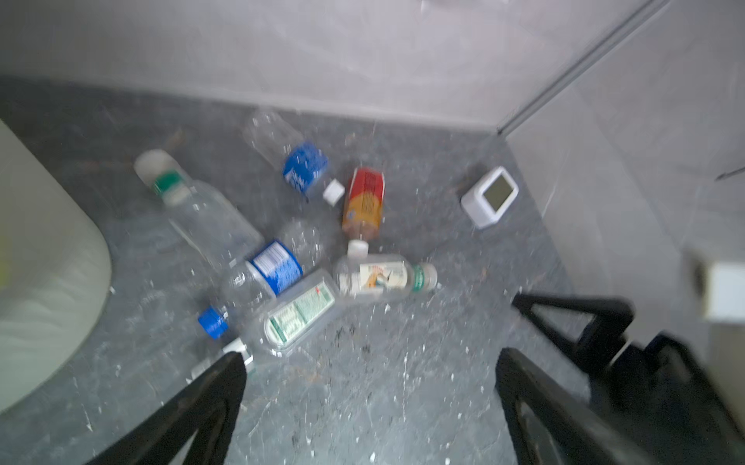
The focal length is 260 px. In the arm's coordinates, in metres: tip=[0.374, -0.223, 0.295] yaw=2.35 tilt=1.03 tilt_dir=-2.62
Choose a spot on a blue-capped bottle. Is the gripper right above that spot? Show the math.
Blue-capped bottle: pixel (265, 275)
Spot straight below the gripper: (281, 376)
Error right in the picture ≈ -0.040 m
Error up in the picture ≈ 0.095 m
Picture right, in the arm's axes = (cos(yaw), sin(yaw)) = (cos(2.35), sin(2.35)) = (-0.703, 0.711)
Picture up, in the arm's axes = (-sin(yaw), cos(yaw)) = (-0.711, -0.703)
Move = error right × picture right + error up × picture up = -0.040 × (-0.703, 0.711) + 0.095 × (-0.711, -0.703) = (-0.039, -0.095) m
Goal = tip + move = (0.374, -0.223) + (-0.039, -0.095) = (0.335, -0.318) m
Distance to move = √((-0.039)² + (-0.095)²) = 0.103 m
Lined up (within 0.02 m)? 0.103 ≥ 0.02, so no
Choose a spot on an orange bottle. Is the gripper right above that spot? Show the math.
Orange bottle: pixel (363, 207)
Spot straight below the gripper: (281, 376)
Error right in the picture ≈ 0.077 m
Error up in the picture ≈ 0.205 m
Picture right, in the arm's axes = (cos(yaw), sin(yaw)) = (cos(2.35), sin(2.35)) = (-0.703, 0.711)
Picture up, in the arm's axes = (-sin(yaw), cos(yaw)) = (-0.711, -0.703)
Move = error right × picture right + error up × picture up = 0.077 × (-0.703, 0.711) + 0.205 × (-0.711, -0.703) = (-0.200, -0.089) m
Goal = tip + move = (0.374, -0.223) + (-0.200, -0.089) = (0.174, -0.312) m
Distance to move = √((-0.200)² + (-0.089)²) = 0.219 m
Lined up (within 0.02 m)? 0.219 ≥ 0.02, so no
